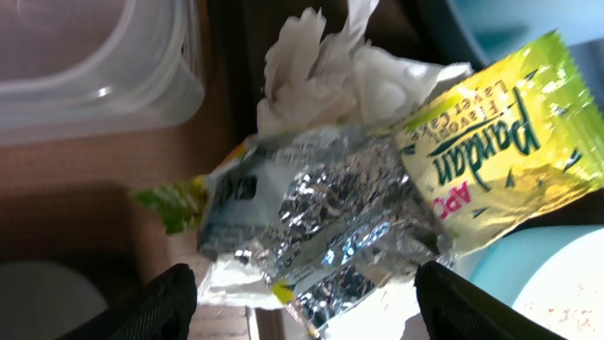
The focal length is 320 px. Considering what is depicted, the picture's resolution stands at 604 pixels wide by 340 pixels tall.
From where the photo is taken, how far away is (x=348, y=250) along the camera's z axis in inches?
4.22

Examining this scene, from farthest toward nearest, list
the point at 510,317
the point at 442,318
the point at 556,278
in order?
the point at 556,278 → the point at 442,318 → the point at 510,317

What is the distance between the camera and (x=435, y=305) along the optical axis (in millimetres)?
86

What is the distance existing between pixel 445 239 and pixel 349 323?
0.06 metres

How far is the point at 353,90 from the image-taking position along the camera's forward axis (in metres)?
0.10

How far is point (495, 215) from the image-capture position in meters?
0.11

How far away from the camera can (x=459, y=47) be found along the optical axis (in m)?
0.12

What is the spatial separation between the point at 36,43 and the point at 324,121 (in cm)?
13.6

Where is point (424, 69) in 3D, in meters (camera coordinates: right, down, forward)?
(0.042, -0.035, 0.107)

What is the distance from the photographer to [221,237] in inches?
4.21

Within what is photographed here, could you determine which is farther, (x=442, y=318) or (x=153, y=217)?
(x=153, y=217)

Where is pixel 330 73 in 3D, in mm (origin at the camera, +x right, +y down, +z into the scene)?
(9, -32, 104)

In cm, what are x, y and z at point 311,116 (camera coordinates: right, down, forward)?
(0.3, -1.8, 10.5)

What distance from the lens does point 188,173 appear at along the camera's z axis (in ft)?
0.49

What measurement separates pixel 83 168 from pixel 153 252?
0.05 metres

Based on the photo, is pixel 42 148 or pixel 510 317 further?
pixel 42 148

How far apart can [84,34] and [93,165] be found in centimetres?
6.0

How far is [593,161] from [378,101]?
75 millimetres

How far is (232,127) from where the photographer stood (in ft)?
0.49

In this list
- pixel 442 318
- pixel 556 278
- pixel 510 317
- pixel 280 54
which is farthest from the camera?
pixel 556 278

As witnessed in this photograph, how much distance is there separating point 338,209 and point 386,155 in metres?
0.03

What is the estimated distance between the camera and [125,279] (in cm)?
14.6

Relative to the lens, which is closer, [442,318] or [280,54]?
[442,318]
